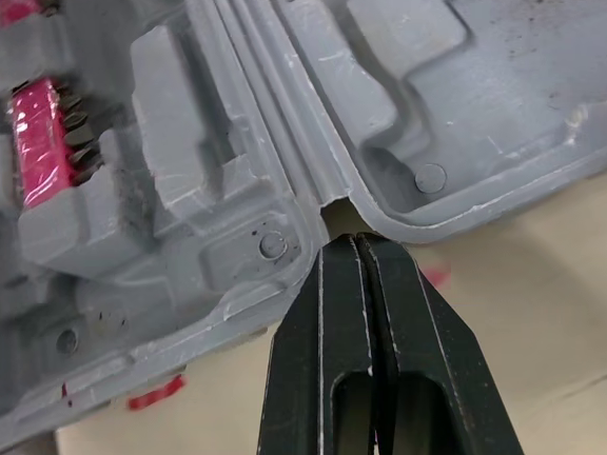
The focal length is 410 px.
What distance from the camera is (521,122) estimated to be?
96mm

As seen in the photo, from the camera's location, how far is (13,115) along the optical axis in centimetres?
14.6

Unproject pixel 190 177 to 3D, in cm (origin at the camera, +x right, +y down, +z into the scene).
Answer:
(-3.2, -1.4, 11.8)

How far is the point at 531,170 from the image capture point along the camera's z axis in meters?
0.091

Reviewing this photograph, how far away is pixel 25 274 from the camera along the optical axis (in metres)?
0.136

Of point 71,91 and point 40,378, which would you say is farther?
point 71,91

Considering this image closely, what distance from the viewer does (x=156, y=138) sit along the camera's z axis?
0.408 ft

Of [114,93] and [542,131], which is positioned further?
[114,93]

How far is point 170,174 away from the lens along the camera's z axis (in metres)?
0.120

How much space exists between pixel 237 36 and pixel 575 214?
10.2 cm

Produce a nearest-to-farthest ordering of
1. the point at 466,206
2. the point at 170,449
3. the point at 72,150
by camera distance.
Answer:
the point at 466,206 < the point at 170,449 < the point at 72,150

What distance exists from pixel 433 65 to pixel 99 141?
0.107m

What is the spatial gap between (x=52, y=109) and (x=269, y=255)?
0.305ft

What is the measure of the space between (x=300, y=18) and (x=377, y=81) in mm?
30

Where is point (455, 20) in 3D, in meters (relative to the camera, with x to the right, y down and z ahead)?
(0.040, -0.055, 0.106)

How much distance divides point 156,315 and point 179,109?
61mm

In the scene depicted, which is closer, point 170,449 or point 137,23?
point 170,449

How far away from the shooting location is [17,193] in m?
0.139

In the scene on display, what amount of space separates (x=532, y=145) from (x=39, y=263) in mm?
140

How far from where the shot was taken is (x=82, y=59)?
150 mm

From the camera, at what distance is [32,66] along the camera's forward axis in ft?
0.474

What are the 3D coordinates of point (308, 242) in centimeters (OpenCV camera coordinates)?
(0.1, 0.4, 9.7)

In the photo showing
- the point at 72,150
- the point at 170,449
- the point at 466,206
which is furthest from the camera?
the point at 72,150
